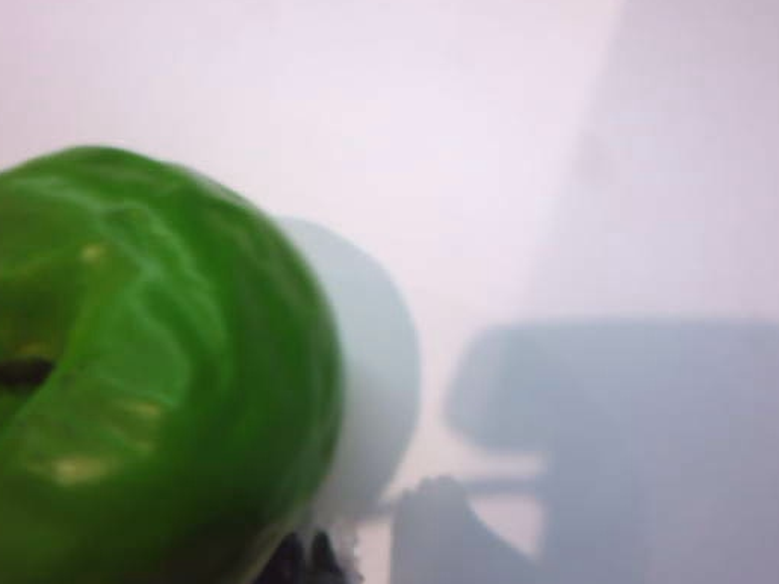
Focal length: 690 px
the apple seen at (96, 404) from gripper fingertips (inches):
1.4
